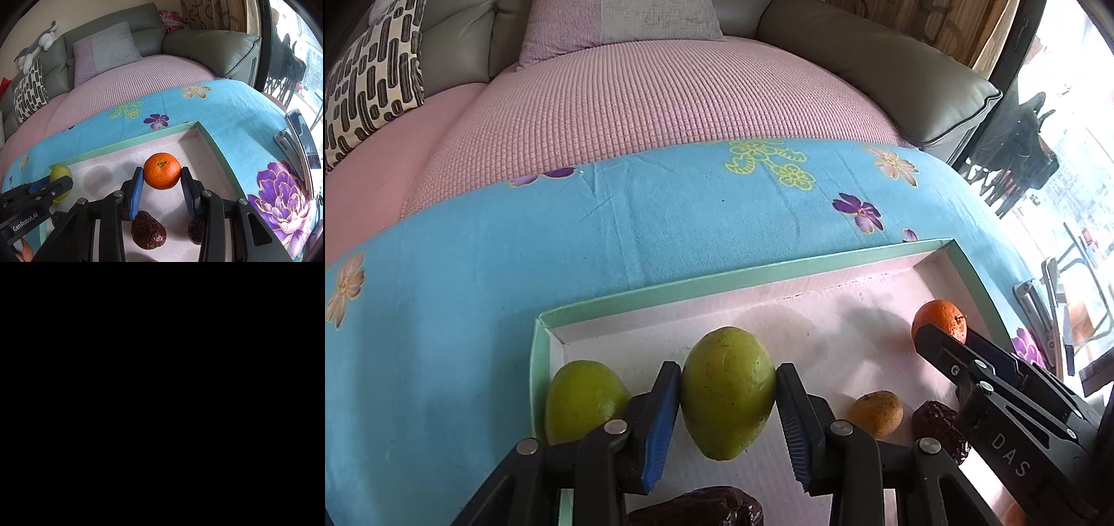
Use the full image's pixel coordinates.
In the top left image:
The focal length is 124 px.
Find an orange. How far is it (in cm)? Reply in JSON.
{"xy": [162, 173], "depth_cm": 10.9}
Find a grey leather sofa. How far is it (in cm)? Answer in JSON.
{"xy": [211, 48], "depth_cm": 35.4}
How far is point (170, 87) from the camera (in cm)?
33.7
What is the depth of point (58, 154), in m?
0.21
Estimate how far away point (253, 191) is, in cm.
11.5
